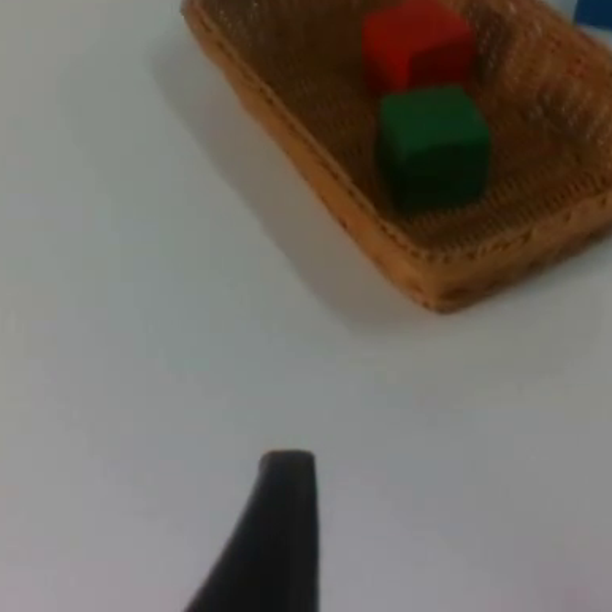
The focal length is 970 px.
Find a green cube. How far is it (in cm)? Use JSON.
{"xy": [435, 145], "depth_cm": 51.2}
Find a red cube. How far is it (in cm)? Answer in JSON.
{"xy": [416, 42], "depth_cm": 57.5}
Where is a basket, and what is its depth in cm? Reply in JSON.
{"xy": [593, 143], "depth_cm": 56.4}
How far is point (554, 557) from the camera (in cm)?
42.1
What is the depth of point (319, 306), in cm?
51.8
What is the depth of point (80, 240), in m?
0.56
